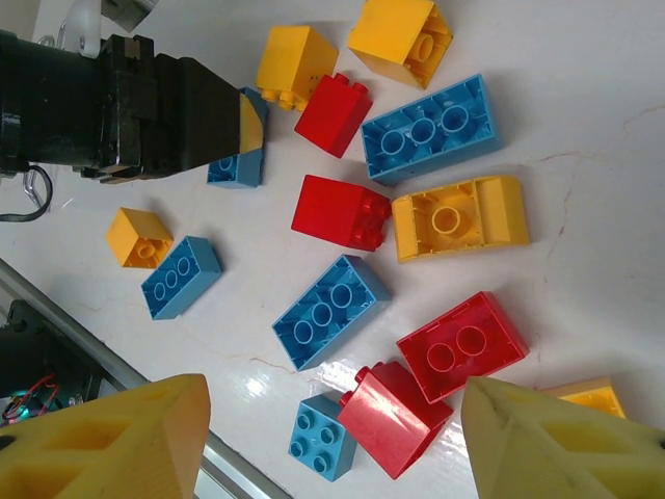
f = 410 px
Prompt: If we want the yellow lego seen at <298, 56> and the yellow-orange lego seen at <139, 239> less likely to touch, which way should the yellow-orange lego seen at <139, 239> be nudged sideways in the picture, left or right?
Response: Left.

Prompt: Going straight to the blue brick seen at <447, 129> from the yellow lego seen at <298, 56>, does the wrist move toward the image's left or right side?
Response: Right.

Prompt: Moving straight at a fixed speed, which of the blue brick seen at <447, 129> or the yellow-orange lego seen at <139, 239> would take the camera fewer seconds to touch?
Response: The blue brick.

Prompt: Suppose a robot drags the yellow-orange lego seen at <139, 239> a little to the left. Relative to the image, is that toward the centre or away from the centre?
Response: Away from the centre.

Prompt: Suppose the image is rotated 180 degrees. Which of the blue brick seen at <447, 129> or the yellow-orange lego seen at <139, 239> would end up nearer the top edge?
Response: The yellow-orange lego.

